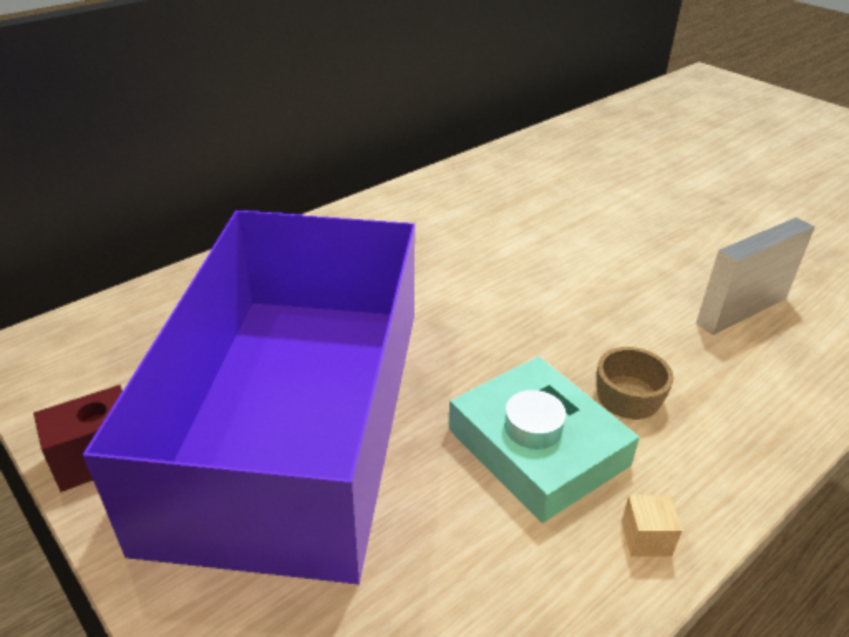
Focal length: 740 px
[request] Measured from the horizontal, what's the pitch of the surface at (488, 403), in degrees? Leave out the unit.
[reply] 0
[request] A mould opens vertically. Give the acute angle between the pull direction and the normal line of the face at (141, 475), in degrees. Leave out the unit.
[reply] 90
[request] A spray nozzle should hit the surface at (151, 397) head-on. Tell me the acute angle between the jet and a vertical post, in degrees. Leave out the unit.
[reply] 90
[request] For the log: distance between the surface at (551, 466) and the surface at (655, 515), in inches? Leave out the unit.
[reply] 3.2
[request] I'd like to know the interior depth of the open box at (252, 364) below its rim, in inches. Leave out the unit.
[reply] 4.3
